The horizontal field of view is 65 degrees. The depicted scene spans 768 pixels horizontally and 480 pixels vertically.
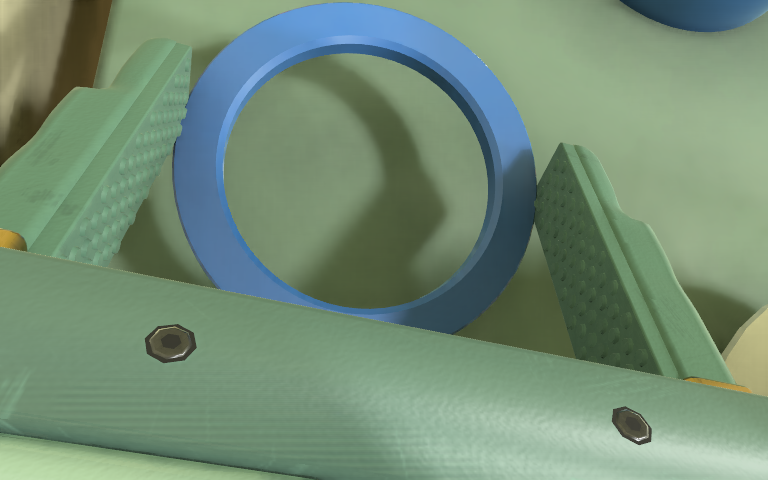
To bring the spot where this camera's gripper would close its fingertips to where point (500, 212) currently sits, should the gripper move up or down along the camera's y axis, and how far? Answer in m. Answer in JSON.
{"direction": "down", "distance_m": 0.020}

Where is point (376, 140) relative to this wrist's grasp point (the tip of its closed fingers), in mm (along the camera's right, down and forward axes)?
(0, -5, 43)

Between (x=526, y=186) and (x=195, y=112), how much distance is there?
8.5 centimetres

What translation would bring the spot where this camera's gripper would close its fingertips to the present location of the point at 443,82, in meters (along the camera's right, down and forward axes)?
(0.018, -0.015, 0.012)

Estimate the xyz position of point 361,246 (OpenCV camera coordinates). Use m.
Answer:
(-0.007, 0.002, 0.185)

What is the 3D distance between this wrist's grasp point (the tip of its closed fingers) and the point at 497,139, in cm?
3.3

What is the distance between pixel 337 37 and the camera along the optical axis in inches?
6.11

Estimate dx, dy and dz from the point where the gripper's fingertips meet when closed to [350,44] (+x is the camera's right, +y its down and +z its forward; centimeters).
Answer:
(-0.7, -2.4, 0.7)

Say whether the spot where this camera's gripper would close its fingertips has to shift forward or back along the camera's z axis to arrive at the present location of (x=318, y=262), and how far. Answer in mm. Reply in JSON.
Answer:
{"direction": "forward", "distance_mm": 31}

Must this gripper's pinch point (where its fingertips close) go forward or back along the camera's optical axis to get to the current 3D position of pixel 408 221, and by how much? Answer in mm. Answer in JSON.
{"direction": "forward", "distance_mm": 40}

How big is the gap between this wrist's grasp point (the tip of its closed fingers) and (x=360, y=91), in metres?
0.050

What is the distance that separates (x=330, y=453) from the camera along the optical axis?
5.5cm

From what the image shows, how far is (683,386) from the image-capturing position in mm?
74

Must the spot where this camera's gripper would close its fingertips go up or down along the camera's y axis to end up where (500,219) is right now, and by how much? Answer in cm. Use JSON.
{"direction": "down", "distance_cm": 2.2}

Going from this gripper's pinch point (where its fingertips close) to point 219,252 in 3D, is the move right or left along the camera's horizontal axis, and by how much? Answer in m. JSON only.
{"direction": "left", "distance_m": 0.035}

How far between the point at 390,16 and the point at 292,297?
79mm

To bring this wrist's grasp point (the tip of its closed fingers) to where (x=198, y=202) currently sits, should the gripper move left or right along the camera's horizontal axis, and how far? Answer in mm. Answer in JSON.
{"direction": "left", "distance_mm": 41}

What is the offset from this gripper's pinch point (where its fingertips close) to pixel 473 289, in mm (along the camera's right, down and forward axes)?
(24, 40, -1)

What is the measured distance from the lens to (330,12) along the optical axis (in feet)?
0.512

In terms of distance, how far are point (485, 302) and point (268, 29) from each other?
0.087 metres
